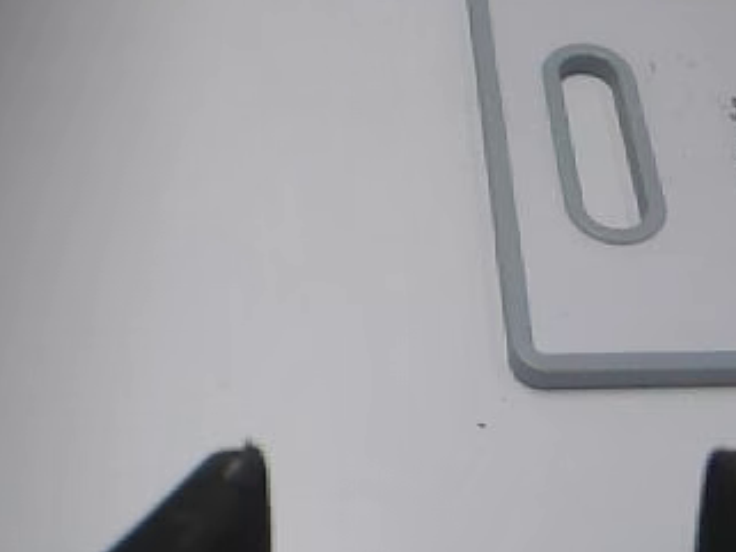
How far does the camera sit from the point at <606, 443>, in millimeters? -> The point at <606, 443> sits about 377 mm away.
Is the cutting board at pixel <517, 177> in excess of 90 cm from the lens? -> no
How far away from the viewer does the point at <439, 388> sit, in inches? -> I'd estimate 15.3 in.
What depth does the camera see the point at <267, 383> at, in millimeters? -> The point at <267, 383> sits about 389 mm away.
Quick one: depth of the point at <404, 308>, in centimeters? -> Looks like 40.9 cm.
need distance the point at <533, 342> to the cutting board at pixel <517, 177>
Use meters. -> 0.082 m
